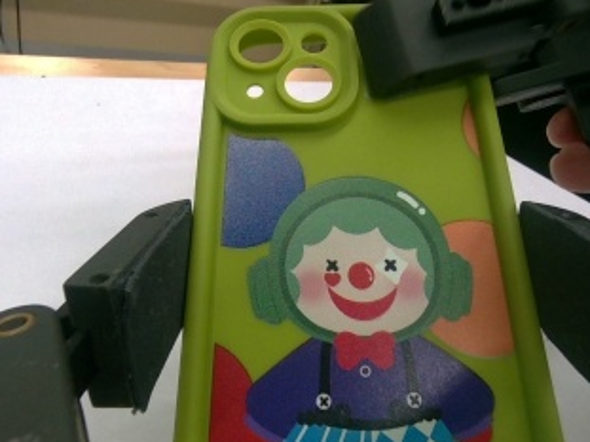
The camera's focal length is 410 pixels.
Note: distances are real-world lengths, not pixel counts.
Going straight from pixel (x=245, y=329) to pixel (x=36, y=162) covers 0.214m.
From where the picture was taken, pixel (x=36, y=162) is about 0.236m away.
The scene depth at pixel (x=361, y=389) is 0.074m.
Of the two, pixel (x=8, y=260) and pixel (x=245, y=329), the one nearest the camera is pixel (x=245, y=329).
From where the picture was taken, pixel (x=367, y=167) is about 0.092m away.
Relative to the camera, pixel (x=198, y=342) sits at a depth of 0.078m.
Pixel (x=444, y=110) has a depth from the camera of 0.096m.
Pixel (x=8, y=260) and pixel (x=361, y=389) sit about 0.169m from each other.
